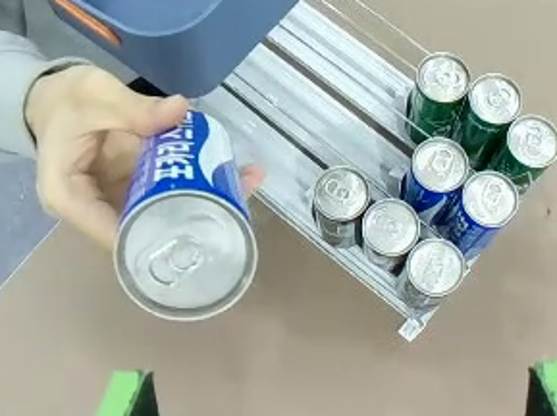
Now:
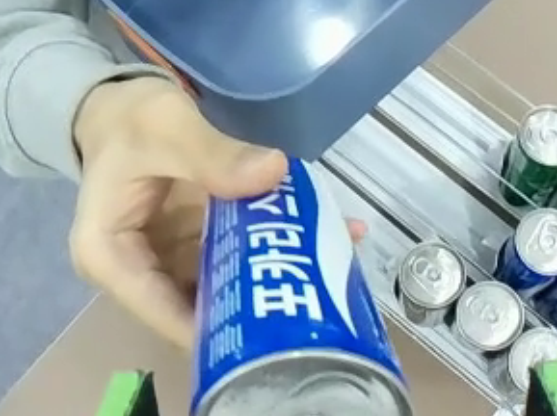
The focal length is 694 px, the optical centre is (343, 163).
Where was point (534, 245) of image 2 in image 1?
[428, 168]
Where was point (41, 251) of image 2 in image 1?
out of view
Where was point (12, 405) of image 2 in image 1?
out of view
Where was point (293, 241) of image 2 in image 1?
moved
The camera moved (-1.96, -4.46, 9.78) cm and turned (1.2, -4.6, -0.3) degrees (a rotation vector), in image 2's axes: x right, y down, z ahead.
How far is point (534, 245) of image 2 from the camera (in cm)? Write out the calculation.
Same point in image 1: (428, 168)
Lens distortion: too large to triangulate
Depth ≈ 50.8 cm
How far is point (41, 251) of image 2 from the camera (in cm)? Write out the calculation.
Same point in image 1: out of view, so can't triangulate
Depth ≈ 161.0 cm
